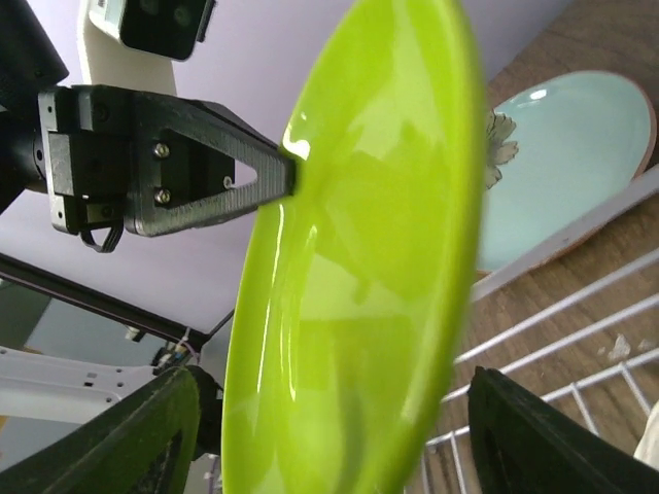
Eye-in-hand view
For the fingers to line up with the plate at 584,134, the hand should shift 21.1 centimetres to the right.
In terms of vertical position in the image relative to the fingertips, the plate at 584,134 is further up.
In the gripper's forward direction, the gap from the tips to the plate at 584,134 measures 27.4 centimetres.
